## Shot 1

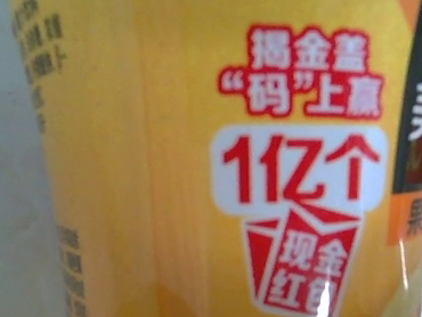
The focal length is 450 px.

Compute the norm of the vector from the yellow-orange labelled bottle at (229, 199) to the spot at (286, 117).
~0.4 inches.
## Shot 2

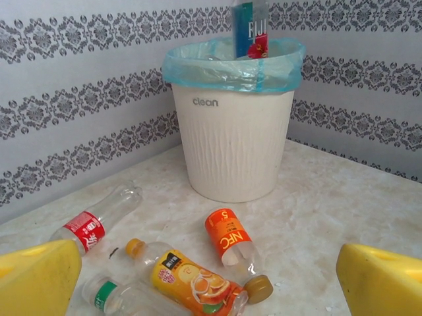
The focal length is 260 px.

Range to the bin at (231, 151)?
~19.2 inches.
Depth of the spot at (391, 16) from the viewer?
~22.3 inches.
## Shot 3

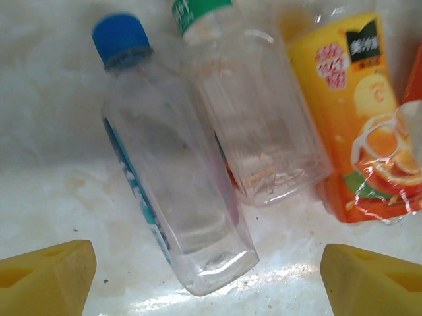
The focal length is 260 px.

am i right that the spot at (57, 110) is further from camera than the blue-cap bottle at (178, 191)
Yes.
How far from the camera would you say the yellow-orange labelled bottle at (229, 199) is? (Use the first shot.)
~2.0 inches.
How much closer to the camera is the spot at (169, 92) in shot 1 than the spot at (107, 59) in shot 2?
21.6 inches.
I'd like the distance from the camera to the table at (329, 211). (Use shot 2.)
~20.7 inches.
